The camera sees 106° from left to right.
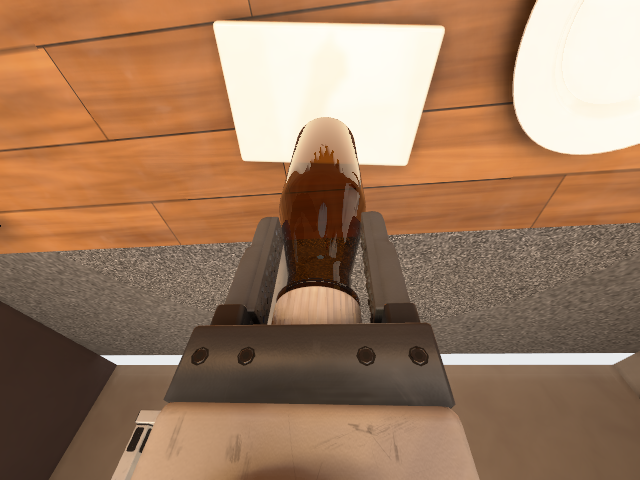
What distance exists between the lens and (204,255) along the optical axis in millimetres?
1660

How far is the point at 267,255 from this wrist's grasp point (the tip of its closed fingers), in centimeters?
3.6

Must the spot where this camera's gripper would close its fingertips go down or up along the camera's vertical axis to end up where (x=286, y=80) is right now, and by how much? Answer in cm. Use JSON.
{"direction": "up", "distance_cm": 16.1}

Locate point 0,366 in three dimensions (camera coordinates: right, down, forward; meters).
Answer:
(-2.840, 1.125, 2.158)

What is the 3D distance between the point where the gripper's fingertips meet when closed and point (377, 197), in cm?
26.6

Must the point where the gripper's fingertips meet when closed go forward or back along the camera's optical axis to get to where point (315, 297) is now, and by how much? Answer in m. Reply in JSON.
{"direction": "back", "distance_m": 0.048}

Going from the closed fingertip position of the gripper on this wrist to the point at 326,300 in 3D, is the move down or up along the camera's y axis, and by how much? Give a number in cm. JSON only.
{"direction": "down", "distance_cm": 2.8}

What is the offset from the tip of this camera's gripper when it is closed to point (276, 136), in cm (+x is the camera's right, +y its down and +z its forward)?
(-5.4, -11.9, 16.7)

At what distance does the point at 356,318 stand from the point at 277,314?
1.08 inches

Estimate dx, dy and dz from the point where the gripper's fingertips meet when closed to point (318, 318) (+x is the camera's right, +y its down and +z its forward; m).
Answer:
(-0.001, 0.032, -0.053)

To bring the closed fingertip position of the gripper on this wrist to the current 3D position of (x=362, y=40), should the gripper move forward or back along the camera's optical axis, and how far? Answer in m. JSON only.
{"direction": "forward", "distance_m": 0.102}

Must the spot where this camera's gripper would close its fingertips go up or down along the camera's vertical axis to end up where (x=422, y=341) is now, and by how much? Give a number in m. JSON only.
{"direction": "down", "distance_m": 0.034}

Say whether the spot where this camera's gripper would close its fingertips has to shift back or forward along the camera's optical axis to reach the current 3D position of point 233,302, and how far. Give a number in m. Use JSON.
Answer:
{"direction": "back", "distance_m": 0.041}

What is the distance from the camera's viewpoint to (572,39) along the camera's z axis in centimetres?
23.6

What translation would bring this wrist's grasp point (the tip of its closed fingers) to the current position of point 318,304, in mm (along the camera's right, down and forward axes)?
(-1, 29, -50)

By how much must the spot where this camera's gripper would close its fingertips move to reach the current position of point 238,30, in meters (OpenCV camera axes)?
(-0.078, -0.191, 0.099)

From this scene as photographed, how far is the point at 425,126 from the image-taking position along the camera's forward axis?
0.300m

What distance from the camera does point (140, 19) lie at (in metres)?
0.240
